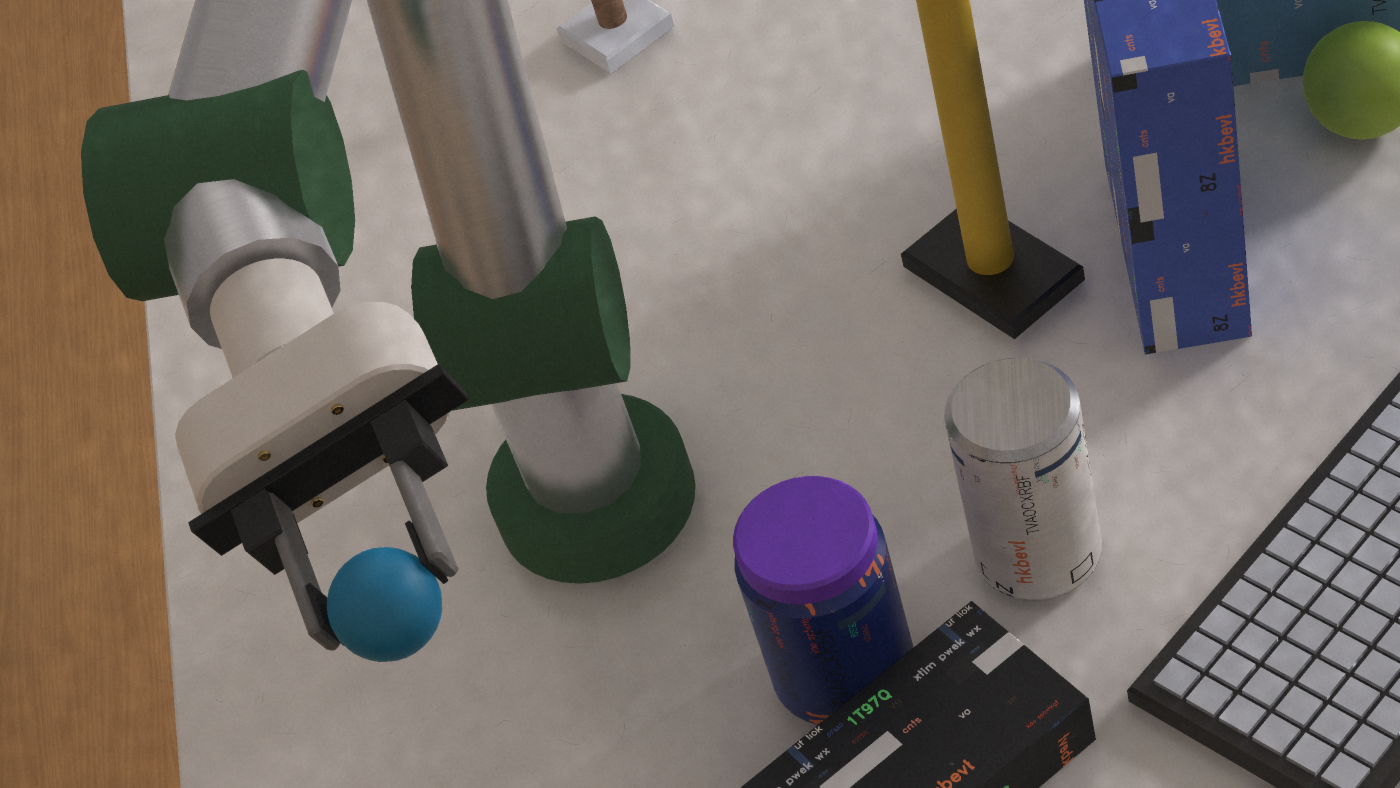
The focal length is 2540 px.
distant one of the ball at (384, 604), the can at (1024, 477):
the can
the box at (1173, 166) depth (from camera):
1.28 m
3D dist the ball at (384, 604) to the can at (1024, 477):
0.40 m
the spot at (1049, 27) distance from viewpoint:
1.58 m
